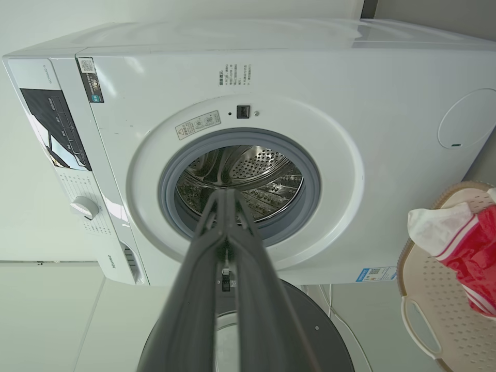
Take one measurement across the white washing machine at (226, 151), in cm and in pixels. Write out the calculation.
Physical size ≈ 81.1 cm
Edge pixels: (46, 153), (479, 150)
Apparent size = √((479 - 46)² + (153 - 150)²) = 433 px
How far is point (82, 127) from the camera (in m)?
0.430
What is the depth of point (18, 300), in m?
1.309
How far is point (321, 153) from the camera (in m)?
0.478
